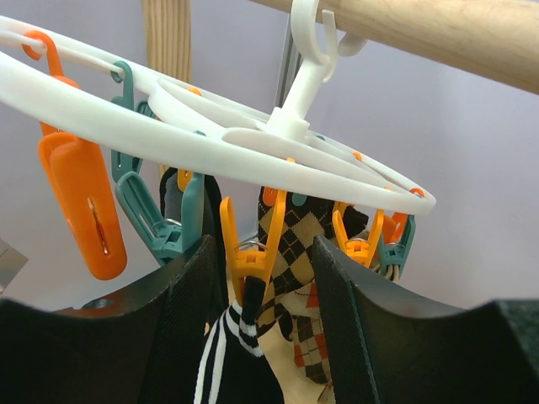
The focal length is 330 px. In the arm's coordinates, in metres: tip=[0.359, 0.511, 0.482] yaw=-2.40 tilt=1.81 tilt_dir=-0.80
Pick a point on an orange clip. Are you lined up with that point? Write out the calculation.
Orange clip: pixel (251, 263)
Where the gripper would land if it went straight down: (262, 248)
Error right in the image ≈ -0.005 m
Error up in the image ≈ -0.005 m
Image right, in the arm's axes = (cos(yaw), sin(yaw)) = (cos(-2.40), sin(-2.40)) = (-0.737, -0.675)
Image up, in the arm's axes = (-sin(yaw), cos(yaw)) = (0.675, -0.737)
Move = error right × image right + error up × image up = -0.005 × (-0.737, -0.675) + (-0.005) × (0.675, -0.737) = (0.000, 0.007) m
New position = tip + move = (0.359, 0.511) + (0.000, 0.007) = (0.359, 0.518) m
Distance to move = √(0.000² + 0.007²) = 0.007 m
Lined up (within 0.02 m)? 0.007 < 0.02, so yes
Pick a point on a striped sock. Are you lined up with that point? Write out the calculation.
Striped sock: pixel (235, 354)
Where the gripper would land if it went straight down: (262, 248)
Error right in the image ≈ -0.007 m
Error up in the image ≈ -0.024 m
Image right, in the arm's axes = (cos(yaw), sin(yaw)) = (cos(-2.40), sin(-2.40)) = (-0.737, -0.675)
Image up, in the arm's axes = (-sin(yaw), cos(yaw)) = (0.675, -0.737)
Move = error right × image right + error up × image up = -0.007 × (-0.737, -0.675) + (-0.024) × (0.675, -0.737) = (-0.011, 0.022) m
New position = tip + move = (0.359, 0.511) + (-0.011, 0.022) = (0.348, 0.533) m
Distance to move = √((-0.011)² + 0.022²) = 0.025 m
Lined up (within 0.02 m)? 0.025 ≥ 0.02, so no
